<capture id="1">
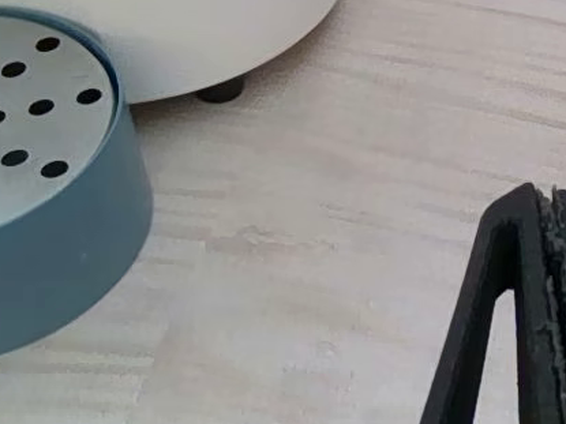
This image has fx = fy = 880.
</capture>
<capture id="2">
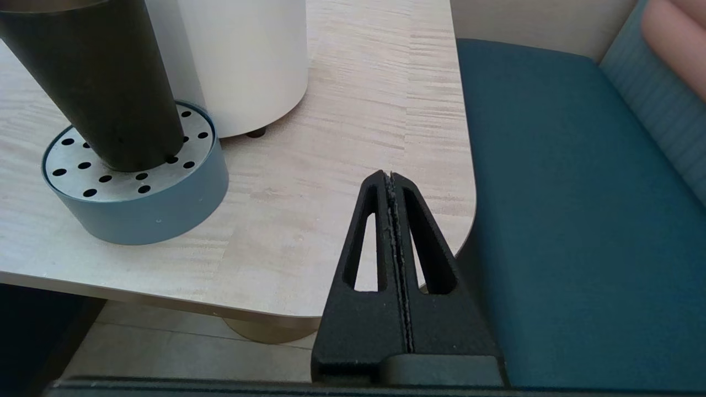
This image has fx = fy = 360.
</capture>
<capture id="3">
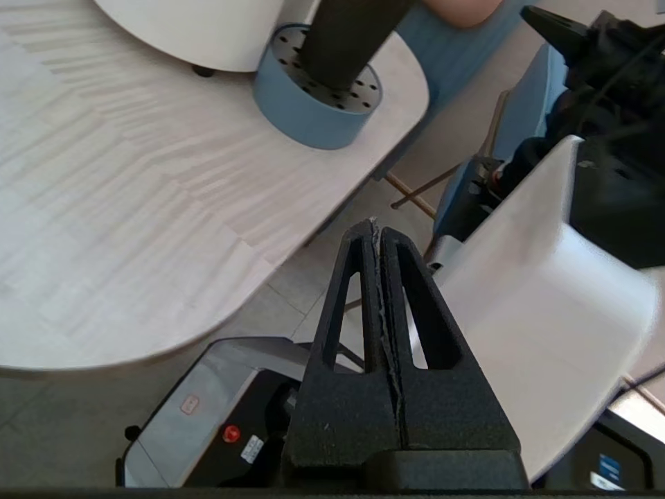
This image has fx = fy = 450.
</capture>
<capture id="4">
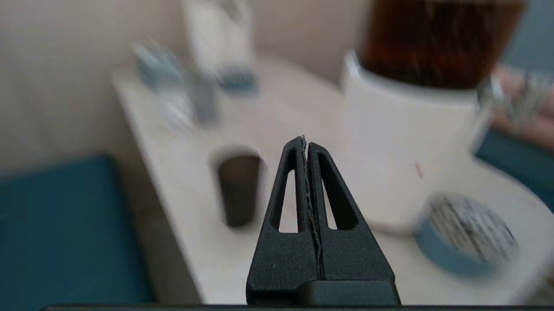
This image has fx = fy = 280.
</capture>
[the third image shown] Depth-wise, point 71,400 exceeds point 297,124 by 50.6cm.
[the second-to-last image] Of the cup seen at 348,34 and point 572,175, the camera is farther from the cup seen at 348,34.
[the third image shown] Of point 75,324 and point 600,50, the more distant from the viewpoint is point 600,50.
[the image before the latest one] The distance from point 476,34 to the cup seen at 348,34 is 92.0cm.
